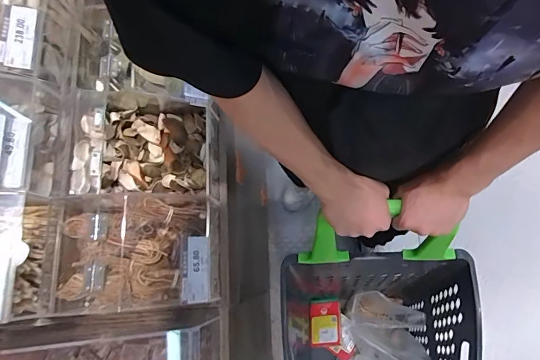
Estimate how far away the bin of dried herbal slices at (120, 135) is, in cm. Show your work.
Endpoints: (60, 155), (207, 155)
Actual size ≈ 24.9 cm
Size in the image = 207 − 60 = 147 px
Focal length ≈ 370 px
Depth = focal length × actual size / size in the image = 370 × 24.9 / 147 = 62.7 cm
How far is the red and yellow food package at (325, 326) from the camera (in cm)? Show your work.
Endpoints: (324, 299), (325, 346)
Actual size ≈ 14.5 cm
Size in the image = √((325 − 324)² + (346 − 299)²) = 47 px
Depth = focal length × actual size / size in the image = 370 × 14.5 / 47 = 114.1 cm
